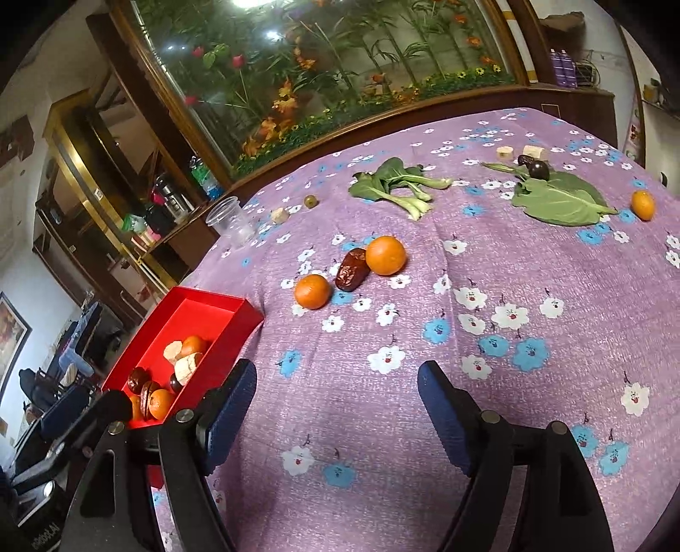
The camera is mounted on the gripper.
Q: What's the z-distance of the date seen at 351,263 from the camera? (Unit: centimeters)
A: roughly 24 cm
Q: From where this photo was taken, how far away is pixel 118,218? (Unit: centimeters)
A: roughly 149 cm
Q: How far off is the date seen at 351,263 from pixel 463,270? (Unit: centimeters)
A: roughly 10 cm
